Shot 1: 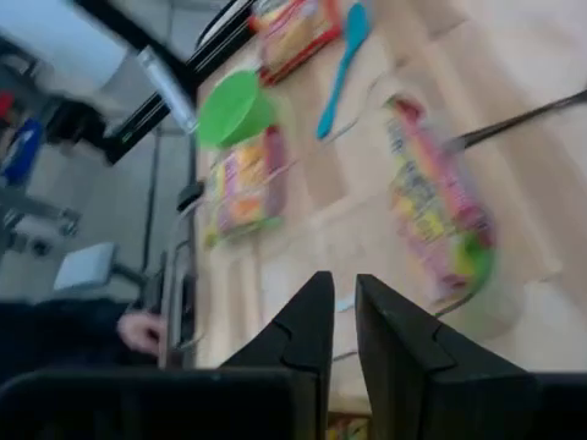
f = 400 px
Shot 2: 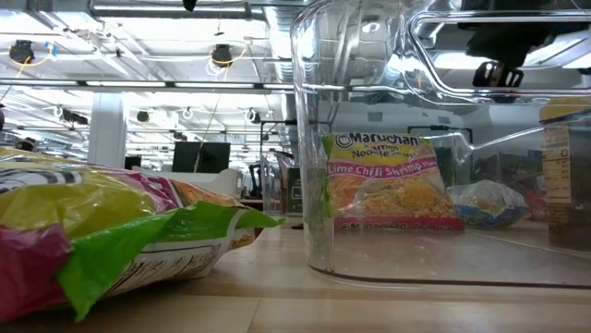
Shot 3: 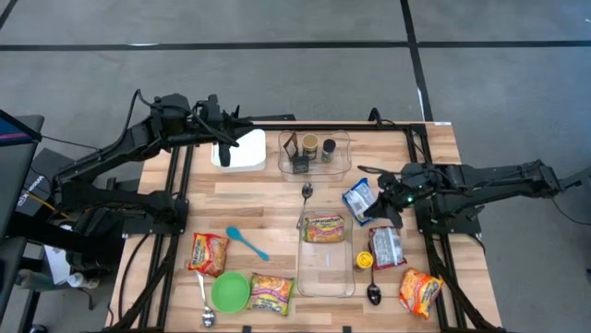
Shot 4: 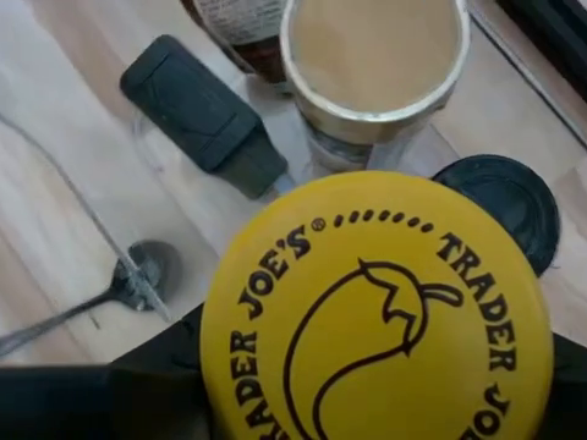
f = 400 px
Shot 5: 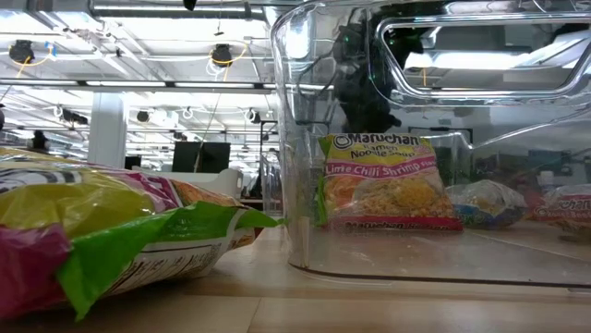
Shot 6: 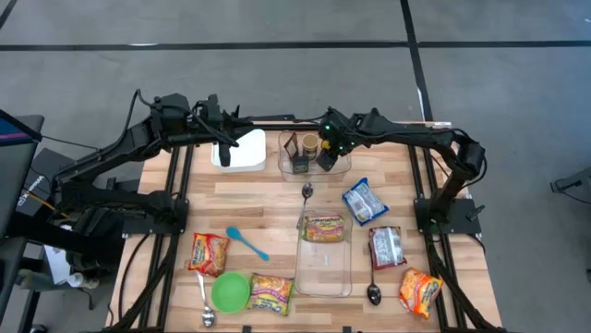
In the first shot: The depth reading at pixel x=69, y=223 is 341 centimeters.
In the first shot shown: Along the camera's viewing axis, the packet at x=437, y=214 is 22 centimeters out.
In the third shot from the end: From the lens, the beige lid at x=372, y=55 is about 12 centimeters away.
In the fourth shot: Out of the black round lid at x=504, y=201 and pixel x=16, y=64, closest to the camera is the black round lid at x=504, y=201.
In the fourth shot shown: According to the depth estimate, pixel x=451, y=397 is 5 centimeters from the camera.
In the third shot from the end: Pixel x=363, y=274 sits 5 centimeters from the camera.
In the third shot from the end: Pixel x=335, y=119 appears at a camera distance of 12 centimeters.
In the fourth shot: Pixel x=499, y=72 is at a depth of 23 centimeters.
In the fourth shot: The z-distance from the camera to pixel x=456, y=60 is 12 centimeters.
